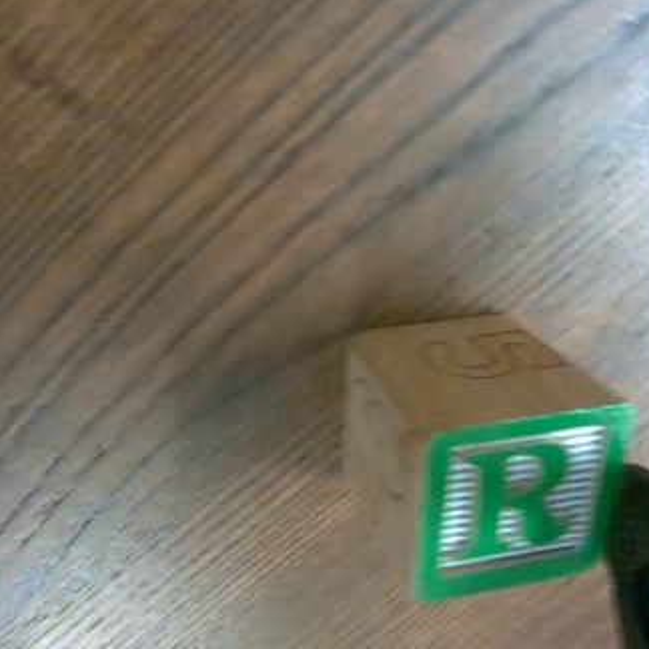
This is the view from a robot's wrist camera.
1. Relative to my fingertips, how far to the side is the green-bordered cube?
3.1 cm to the right
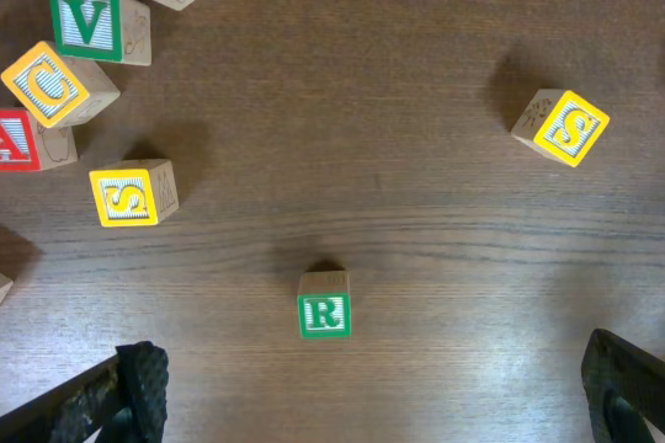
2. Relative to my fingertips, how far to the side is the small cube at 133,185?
11.8 cm to the left
